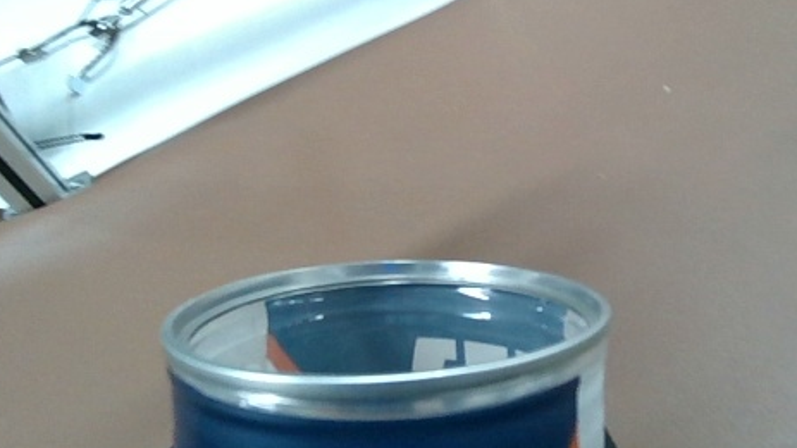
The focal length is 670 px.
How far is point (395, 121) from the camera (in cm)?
57.7
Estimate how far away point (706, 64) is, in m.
0.538
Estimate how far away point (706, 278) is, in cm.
40.1
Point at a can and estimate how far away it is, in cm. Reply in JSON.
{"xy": [391, 421], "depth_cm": 9.2}
